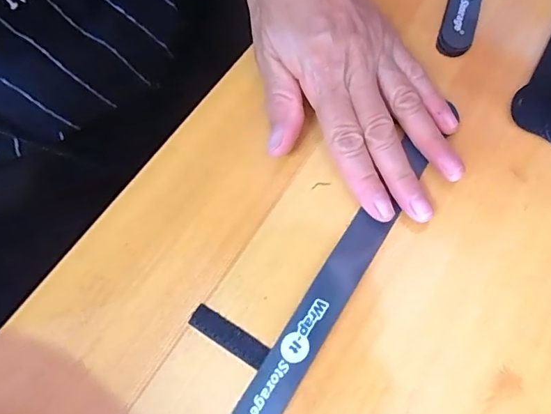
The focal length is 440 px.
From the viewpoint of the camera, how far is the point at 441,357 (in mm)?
193

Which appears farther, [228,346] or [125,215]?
[125,215]

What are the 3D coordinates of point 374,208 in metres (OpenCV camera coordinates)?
(0.050, 0.001, 0.215)

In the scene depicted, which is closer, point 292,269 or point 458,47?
point 292,269

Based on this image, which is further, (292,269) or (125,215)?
(125,215)

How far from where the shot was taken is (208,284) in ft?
0.753

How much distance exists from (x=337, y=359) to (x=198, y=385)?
2.50 inches

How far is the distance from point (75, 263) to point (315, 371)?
13.1 centimetres

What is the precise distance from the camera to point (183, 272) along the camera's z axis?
23.4 centimetres

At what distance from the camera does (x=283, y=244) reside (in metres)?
0.229

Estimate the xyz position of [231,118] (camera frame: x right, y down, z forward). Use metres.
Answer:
(-0.023, -0.053, 0.266)

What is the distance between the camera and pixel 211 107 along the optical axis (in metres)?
0.270

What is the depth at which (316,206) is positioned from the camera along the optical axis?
0.233 m

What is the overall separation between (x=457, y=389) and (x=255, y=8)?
8.58 inches

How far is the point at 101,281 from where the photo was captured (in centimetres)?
23.9

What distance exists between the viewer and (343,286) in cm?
21.5

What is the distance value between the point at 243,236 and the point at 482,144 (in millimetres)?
140

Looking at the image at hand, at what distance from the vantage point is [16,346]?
23.5cm

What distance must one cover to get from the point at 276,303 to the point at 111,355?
77 millimetres

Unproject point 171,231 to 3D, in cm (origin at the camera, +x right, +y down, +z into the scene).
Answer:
(-5.1, 1.2, 24.2)

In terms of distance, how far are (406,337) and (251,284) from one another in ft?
0.260
